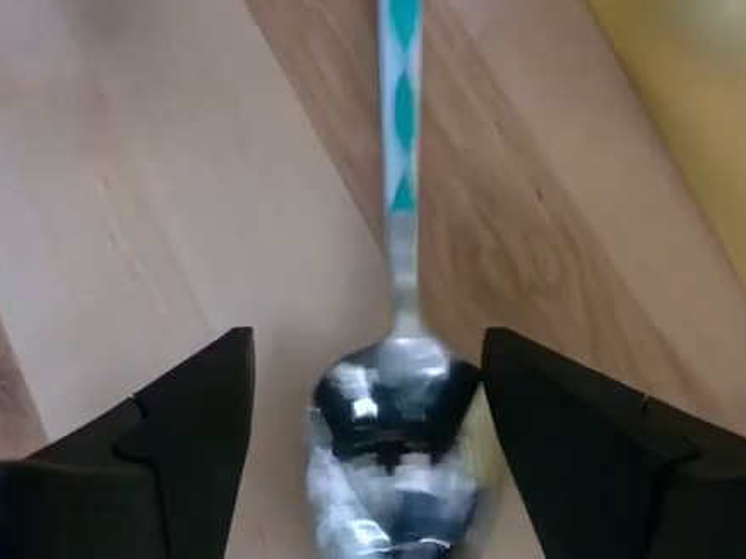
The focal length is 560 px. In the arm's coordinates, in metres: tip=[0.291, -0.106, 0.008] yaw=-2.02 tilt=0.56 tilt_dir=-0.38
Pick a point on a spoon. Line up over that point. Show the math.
Spoon: pixel (394, 472)
Going straight down, the gripper lands at: (370, 353)
Error right in the image ≈ 0.004 m
Error up in the image ≈ -0.022 m
Image right, in the arm's axes = (cos(yaw), sin(yaw)) = (cos(-2.02), sin(-2.02)) = (-0.434, -0.901)
Image up, in the arm's axes = (-sin(yaw), cos(yaw)) = (0.901, -0.434)
Move = error right · image right + error up · image up = 0.004 · (-0.434, -0.901) + (-0.022) · (0.901, -0.434) = (-0.022, 0.006) m
Target = tip + move = (0.291, -0.106) + (-0.022, 0.006) = (0.269, -0.100) m
Distance to move = √((-0.022)² + 0.006²) = 0.023 m
Lined up before the move (within 0.02 m)? 0.023 ≥ 0.02, so no
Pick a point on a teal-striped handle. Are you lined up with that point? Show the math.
Teal-striped handle: pixel (399, 91)
Going straight down, the gripper lands at: (370, 353)
Error right in the image ≈ 0.008 m
Error up in the image ≈ 0.059 m
Image right, in the arm's axes = (cos(yaw), sin(yaw)) = (cos(-2.02), sin(-2.02)) = (-0.434, -0.901)
Image up, in the arm's axes = (-sin(yaw), cos(yaw)) = (0.901, -0.434)
Move = error right · image right + error up · image up = 0.008 · (-0.434, -0.901) + 0.059 · (0.901, -0.434) = (0.050, -0.033) m
Target = tip + move = (0.291, -0.106) + (0.050, -0.033) = (0.341, -0.139) m
Distance to move = √(0.050² + (-0.033)²) = 0.060 m
Lined up (within 0.02 m)? 0.060 ≥ 0.02, so no
